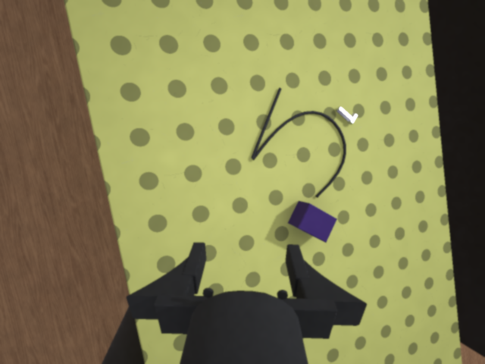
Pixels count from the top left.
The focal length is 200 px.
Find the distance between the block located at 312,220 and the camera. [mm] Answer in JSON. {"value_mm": 279}
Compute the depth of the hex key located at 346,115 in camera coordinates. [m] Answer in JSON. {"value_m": 0.316}
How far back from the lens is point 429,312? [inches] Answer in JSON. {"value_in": 15.1}
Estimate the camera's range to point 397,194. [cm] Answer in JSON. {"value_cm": 35.6}
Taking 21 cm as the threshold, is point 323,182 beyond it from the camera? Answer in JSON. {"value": true}
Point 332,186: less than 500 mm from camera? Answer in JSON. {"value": true}
